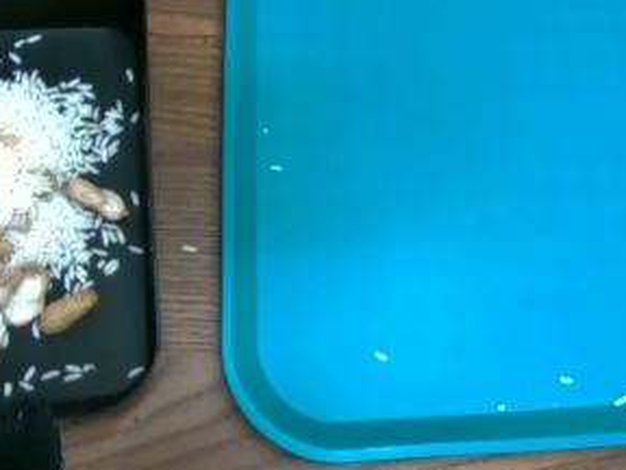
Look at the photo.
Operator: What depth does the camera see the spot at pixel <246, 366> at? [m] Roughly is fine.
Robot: 0.29 m
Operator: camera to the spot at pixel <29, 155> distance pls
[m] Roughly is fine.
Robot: 0.31 m
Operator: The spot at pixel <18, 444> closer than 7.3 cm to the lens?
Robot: No
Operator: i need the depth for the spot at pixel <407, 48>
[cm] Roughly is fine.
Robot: 34 cm
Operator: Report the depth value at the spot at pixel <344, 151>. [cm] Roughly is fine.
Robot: 33 cm
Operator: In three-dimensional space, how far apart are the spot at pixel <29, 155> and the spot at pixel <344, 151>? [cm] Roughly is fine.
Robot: 13 cm
